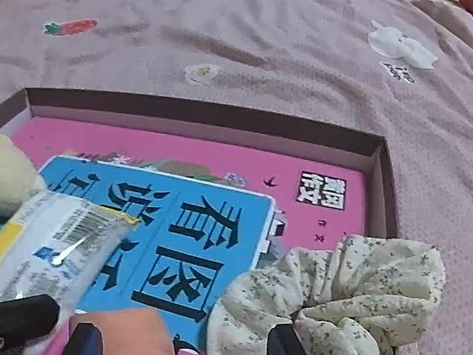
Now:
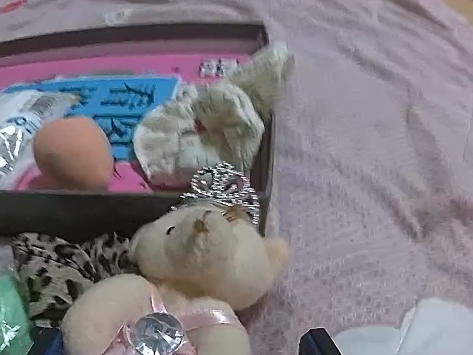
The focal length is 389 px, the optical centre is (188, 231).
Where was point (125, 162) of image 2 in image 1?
[192, 351]
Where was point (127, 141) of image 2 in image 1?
[198, 312]
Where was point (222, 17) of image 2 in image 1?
[329, 107]
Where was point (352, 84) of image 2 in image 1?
[472, 246]
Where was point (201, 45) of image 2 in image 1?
[302, 148]
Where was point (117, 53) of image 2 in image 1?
[196, 136]
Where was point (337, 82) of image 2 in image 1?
[457, 240]
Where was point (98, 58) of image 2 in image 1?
[171, 138]
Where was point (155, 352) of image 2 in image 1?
out of view
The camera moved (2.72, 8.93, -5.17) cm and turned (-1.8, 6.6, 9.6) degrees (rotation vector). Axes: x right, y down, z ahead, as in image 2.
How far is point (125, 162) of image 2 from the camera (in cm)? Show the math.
In image 1: (192, 351)
Lens distortion: small
With the camera's turn undone = (192, 351) rotated by (1.8, -6.6, -9.6) degrees = (166, 339)
Disparity in y = 339 - 162 = 177 px
Pixels from centre = 339 - 231 = 108 px
Depth = (focal length * move down - pixels from centre * move ahead) / disparity = (389 * 8.93 - 108 * (-5.17)) / 177 = (3473.77 - (-558.36)) / 177 = 4032.13 / 177 = 22.8 cm
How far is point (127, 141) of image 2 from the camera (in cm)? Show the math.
In image 1: (198, 312)
Lens distortion: small
With the camera's turn undone = (198, 312) rotated by (1.8, -6.6, -9.6) degrees = (166, 300)
Disparity in y = 300 - 141 = 159 px
Pixels from centre = 300 - 231 = 69 px
Depth = (focal length * move down - pixels from centre * move ahead) / disparity = (389 * 8.93 - 69 * (-5.17)) / 159 = (3473.77 - (-356.73)) / 159 = 3830.5 / 159 = 24.1 cm
